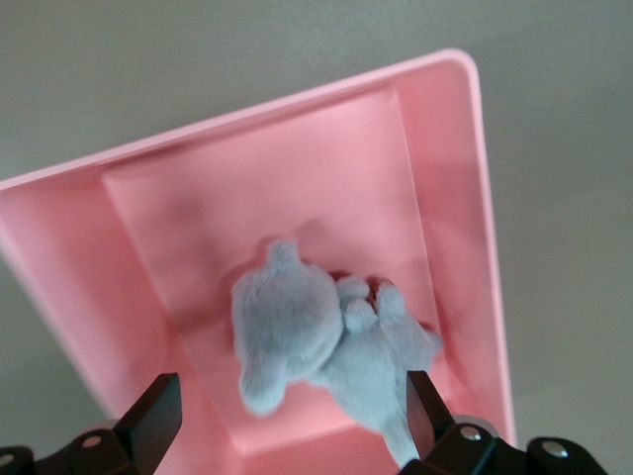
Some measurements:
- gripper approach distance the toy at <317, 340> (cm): 9.5
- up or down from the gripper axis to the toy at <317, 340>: down
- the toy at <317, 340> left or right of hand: right
